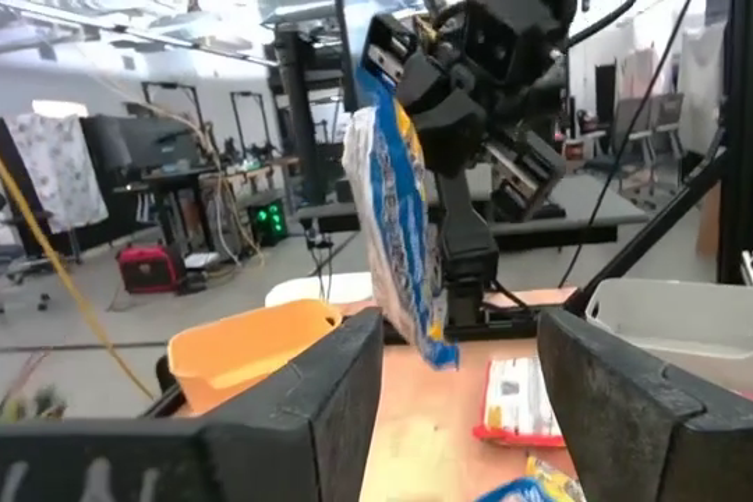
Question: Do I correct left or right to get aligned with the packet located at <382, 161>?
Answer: left

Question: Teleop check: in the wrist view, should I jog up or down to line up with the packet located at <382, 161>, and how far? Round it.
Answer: 3 centimeters up

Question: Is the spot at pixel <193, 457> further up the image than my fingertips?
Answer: no

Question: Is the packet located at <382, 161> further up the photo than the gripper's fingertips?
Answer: yes

